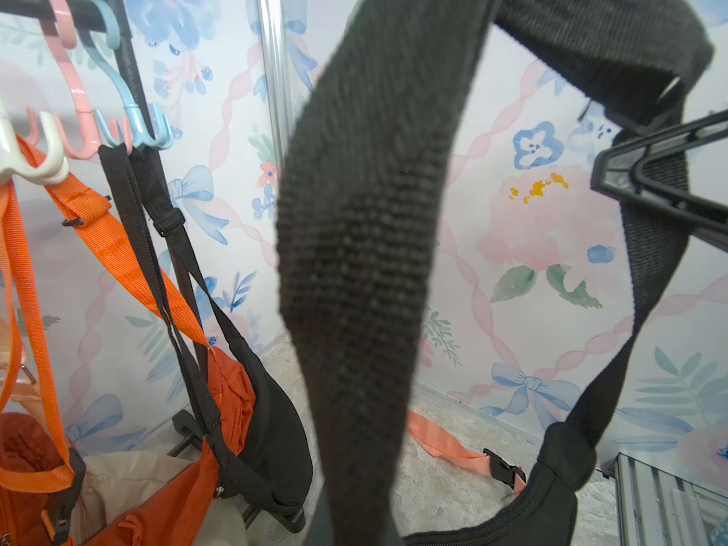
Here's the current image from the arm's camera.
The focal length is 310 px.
pixel 197,239 observed depth (mm) = 580
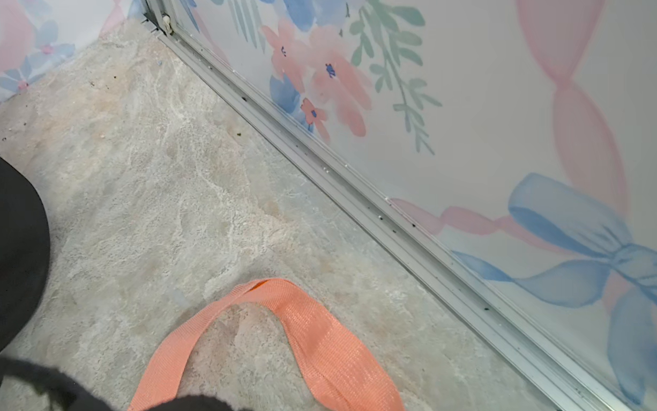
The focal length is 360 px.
pixel 382,143 observed depth (mm) = 344
